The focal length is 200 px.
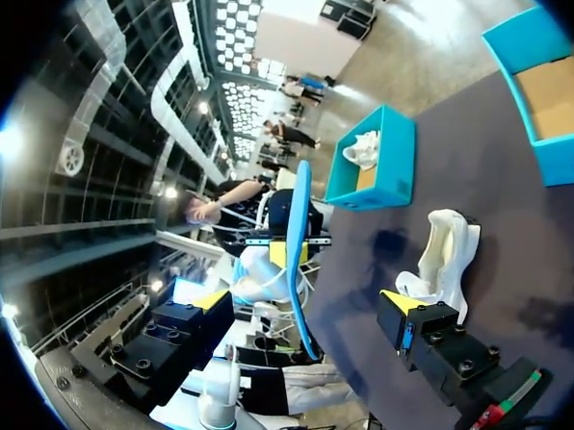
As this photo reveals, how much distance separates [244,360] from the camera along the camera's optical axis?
244.6 cm

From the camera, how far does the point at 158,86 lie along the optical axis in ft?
11.885

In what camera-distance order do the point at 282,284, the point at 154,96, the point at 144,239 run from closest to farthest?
the point at 282,284 < the point at 154,96 < the point at 144,239

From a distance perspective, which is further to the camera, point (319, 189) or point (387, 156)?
point (319, 189)

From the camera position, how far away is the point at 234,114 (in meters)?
7.014

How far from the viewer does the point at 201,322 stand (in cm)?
7.5

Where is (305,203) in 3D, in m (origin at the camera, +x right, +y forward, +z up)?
(0.017, 0.187, 0.011)

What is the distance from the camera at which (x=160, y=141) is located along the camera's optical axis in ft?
16.689

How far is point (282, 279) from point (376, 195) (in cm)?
34.9

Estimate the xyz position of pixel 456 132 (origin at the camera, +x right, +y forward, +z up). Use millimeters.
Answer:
(439, 364, 227)

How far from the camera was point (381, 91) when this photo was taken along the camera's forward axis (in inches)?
90.72

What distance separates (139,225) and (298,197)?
7.048 metres

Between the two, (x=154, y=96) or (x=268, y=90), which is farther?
(x=268, y=90)

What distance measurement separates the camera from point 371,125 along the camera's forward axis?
2.087 feet

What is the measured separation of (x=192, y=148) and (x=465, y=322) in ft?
24.919

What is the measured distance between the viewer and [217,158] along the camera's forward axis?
24.302ft

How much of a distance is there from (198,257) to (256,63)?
22.887 ft

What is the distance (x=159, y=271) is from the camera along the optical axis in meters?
6.086

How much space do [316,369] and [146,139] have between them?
6230mm

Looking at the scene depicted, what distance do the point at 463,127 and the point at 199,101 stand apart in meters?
7.740

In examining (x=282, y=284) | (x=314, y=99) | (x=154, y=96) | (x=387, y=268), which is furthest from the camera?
(x=314, y=99)

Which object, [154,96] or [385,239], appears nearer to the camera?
[385,239]

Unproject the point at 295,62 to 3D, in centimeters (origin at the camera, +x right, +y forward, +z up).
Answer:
(12.1, 489.5, 466.6)
